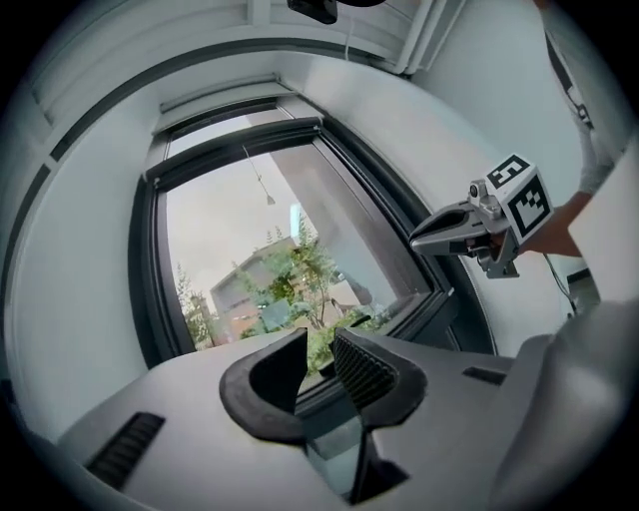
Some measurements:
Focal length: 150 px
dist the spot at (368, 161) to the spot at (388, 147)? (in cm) 8.2
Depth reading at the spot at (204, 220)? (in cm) 38.3
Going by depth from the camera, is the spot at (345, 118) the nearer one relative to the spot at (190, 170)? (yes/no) no
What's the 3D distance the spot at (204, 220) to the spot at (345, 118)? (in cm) 62.8
